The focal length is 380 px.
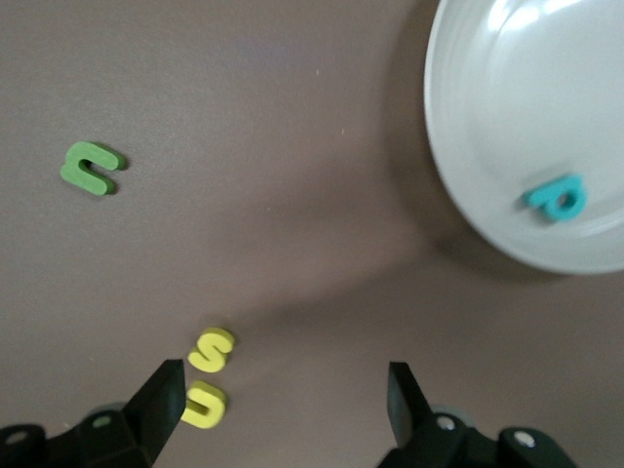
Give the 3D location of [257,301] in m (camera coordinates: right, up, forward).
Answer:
(-0.033, -0.039, 0.220)

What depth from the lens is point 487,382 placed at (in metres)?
0.244

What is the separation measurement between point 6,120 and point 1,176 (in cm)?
2.9

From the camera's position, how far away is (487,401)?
0.246m

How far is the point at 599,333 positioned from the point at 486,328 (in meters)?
0.078

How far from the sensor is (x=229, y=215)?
0.209 m

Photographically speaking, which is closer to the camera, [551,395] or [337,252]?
[337,252]

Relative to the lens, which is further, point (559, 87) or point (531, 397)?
point (531, 397)

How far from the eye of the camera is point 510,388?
24.6 cm

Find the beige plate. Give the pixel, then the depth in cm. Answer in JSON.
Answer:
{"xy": [507, 117], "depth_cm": 20.6}

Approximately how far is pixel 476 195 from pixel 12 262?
0.843 ft

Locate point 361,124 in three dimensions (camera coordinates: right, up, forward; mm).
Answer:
(25, 60, 205)

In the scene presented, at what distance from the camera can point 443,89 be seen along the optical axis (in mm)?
192

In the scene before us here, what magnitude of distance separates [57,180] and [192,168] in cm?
7.1

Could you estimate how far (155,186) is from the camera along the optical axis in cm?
20.3

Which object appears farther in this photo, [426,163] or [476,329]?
[476,329]

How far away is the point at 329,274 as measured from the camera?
0.220 metres

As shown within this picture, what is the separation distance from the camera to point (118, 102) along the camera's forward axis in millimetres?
194
